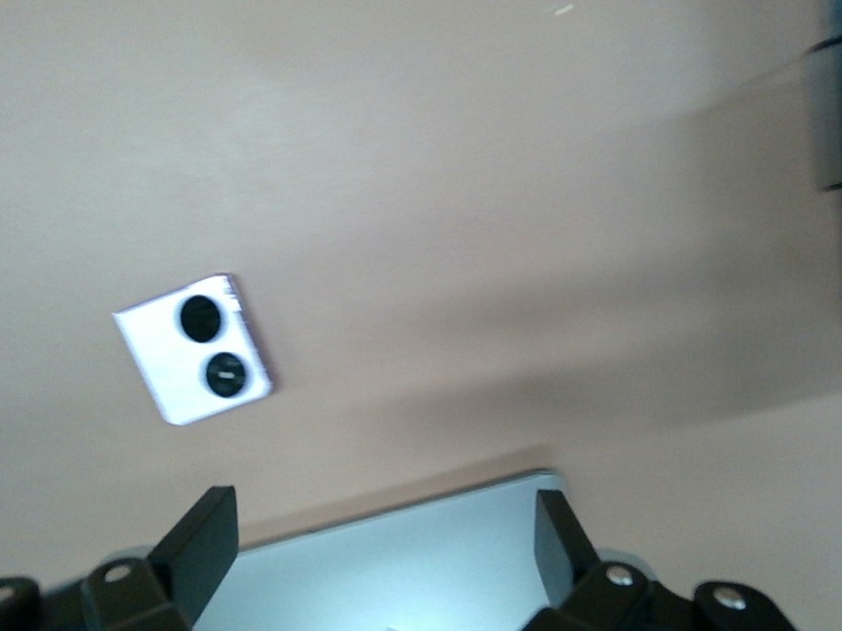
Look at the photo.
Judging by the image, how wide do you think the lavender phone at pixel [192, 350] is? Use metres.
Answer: 0.082 m
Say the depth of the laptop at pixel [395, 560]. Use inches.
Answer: 14.6 in
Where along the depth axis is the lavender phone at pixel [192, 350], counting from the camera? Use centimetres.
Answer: 33.8 cm
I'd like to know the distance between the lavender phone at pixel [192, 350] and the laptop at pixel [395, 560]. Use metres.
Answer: 0.208 m
